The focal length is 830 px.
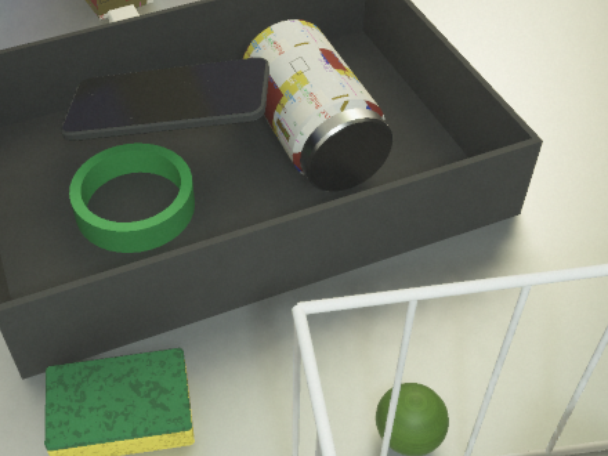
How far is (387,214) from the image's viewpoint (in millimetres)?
572

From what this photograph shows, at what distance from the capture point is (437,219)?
600mm

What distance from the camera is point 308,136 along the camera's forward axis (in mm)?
607

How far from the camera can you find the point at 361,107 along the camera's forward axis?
2.000 feet

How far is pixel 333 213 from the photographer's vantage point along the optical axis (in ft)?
1.792

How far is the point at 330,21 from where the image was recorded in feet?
2.513

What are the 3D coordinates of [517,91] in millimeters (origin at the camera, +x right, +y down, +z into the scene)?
(184, -118, 737)

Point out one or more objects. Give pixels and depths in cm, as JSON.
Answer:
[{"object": "sponge", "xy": [118, 406], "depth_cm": 49.6}, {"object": "jar", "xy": [319, 108], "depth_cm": 60.3}]

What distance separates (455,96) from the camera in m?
0.667

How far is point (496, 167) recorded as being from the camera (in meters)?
0.585

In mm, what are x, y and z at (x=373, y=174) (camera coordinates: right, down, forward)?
(55, -42, 663)
